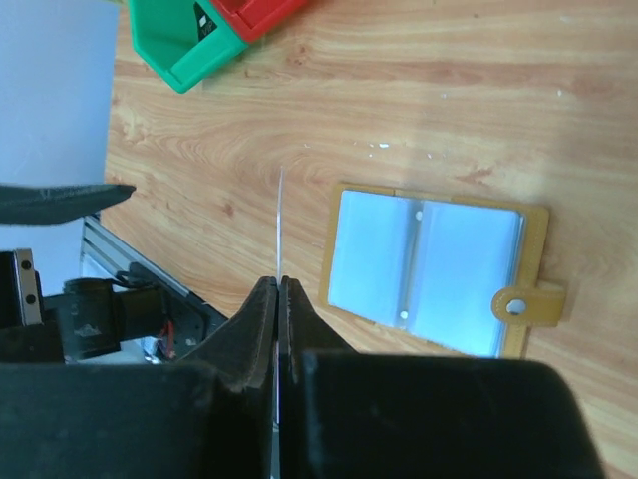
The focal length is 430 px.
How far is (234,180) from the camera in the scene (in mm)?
448

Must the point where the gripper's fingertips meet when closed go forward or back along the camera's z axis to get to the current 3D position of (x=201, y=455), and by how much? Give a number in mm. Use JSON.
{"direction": "back", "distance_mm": 114}

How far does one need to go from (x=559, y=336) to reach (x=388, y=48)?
22.5 cm

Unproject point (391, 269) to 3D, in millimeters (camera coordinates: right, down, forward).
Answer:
(51, 22, 317)

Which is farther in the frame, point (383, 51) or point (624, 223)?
point (383, 51)

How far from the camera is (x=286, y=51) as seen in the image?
1.280 ft

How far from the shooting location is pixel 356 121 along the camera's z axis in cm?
34.4

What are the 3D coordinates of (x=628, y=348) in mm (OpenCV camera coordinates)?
(160, 57, 237)

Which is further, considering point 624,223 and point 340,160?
point 340,160

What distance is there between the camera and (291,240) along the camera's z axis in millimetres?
396

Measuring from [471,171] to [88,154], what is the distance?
0.644 metres

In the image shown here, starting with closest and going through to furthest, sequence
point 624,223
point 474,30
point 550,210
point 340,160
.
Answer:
point 624,223 → point 550,210 → point 474,30 → point 340,160

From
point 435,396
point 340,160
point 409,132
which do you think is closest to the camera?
point 435,396

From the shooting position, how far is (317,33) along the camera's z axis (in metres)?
0.366

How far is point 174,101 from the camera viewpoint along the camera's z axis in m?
0.521

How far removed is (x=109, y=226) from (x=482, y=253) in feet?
1.958

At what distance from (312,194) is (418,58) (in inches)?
5.31

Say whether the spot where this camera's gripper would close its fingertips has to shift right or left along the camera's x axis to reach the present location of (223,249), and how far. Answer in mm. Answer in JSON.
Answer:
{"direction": "left", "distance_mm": 85}

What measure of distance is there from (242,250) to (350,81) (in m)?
0.200

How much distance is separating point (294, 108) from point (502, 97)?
7.08 inches

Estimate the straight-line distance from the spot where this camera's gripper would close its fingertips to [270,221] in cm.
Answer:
26.8

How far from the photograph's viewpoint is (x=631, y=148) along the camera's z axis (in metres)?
0.233

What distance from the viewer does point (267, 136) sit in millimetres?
411

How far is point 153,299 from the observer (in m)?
0.513

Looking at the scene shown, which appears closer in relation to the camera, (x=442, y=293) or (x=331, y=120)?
(x=442, y=293)

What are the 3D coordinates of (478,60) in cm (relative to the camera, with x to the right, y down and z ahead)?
(10.0, -11.4, 28.1)

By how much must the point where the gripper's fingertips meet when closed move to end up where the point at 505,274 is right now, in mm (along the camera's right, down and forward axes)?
(132, 4, 120)
